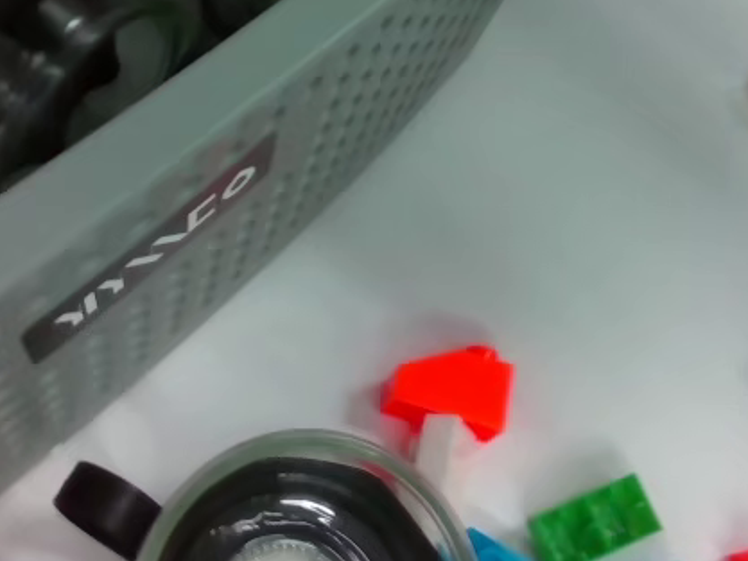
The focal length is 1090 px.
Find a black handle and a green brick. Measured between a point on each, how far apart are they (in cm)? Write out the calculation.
Black handle: at (103, 504), depth ≈ 24.4 cm
Green brick: at (605, 520), depth ≈ 28.9 cm
Difference across the image ≈ 12.2 cm
Depth difference = 28.9 − 24.4 = 4.5 cm
Distance = √(difference across the image² + depth difference²) = √(12.2² + 4.5²) = 13.0 cm
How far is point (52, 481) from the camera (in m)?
0.274
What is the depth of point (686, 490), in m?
0.307
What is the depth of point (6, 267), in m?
0.135
